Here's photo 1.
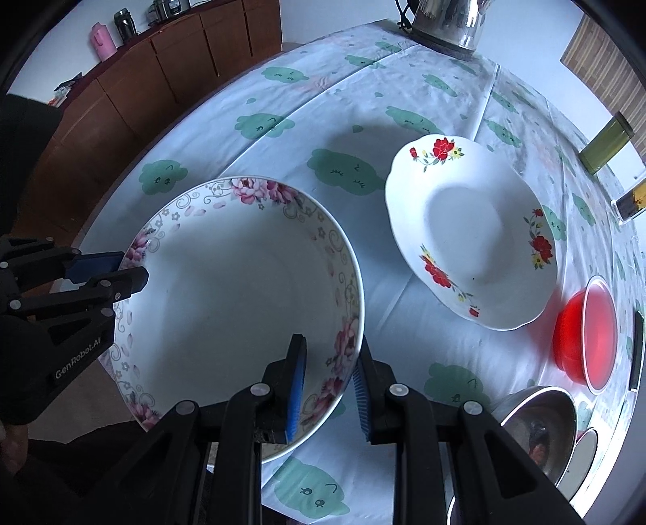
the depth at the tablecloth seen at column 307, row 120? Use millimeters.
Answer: 220mm
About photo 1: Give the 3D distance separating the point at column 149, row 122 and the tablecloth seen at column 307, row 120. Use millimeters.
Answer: 1775mm
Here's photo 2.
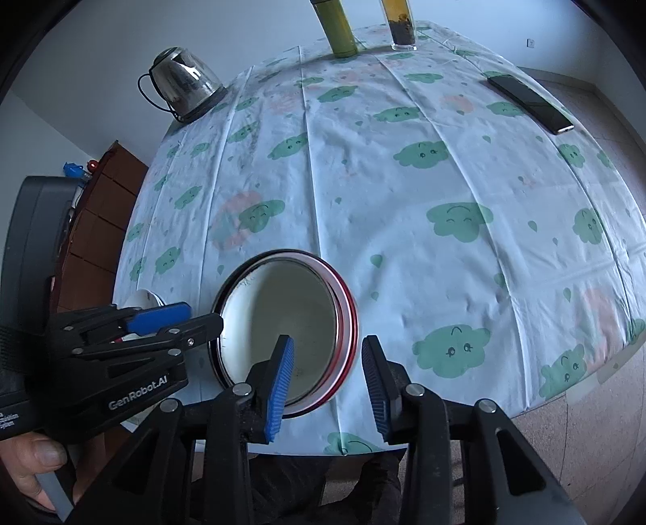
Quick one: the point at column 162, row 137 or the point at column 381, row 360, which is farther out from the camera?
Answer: the point at column 162, row 137
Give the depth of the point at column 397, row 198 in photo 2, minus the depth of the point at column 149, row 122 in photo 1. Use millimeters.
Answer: -895mm
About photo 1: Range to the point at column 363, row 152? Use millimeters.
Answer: 209mm
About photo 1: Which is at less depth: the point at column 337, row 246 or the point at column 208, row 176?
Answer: the point at column 337, row 246
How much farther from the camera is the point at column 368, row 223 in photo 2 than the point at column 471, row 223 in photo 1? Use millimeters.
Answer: 52mm
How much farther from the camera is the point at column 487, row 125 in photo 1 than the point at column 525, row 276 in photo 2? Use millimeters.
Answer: 67mm
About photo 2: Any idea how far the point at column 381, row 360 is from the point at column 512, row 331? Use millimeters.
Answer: 154mm
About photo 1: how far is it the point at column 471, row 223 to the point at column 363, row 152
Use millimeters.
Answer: 119mm
